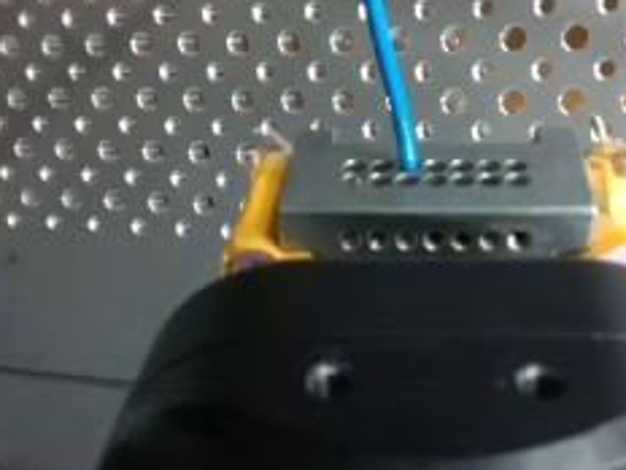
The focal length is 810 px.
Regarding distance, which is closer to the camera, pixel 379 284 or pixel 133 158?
pixel 379 284

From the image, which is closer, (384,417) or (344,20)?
(384,417)

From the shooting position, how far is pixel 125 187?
0.335 meters

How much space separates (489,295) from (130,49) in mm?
260

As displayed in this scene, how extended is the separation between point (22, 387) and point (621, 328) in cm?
34.5

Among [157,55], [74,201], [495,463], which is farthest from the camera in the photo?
[74,201]

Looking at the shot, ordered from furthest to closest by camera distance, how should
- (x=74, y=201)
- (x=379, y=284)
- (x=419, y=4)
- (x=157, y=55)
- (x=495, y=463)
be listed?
(x=74, y=201) → (x=157, y=55) → (x=419, y=4) → (x=379, y=284) → (x=495, y=463)

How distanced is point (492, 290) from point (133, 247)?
26.9cm

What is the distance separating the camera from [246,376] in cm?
8.0

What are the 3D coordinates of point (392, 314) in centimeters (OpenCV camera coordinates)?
(0.8, 0.9, 8.6)

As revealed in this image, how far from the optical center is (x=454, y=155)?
129 mm

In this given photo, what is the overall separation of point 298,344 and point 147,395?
1.7 centimetres

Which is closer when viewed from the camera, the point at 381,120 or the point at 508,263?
the point at 508,263

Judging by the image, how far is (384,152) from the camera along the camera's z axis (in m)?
0.132

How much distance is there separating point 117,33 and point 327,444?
0.277 m

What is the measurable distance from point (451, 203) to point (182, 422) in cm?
5.7

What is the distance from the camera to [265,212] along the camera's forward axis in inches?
5.12

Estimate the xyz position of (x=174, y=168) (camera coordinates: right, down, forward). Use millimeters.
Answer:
(-53, -25, 325)

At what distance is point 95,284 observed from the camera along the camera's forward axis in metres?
0.352

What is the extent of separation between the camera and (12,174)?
0.355 m

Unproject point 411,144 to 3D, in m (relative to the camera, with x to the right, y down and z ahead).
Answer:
(0.016, -0.015, 0.130)

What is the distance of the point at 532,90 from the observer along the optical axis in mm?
266

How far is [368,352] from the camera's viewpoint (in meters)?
0.081
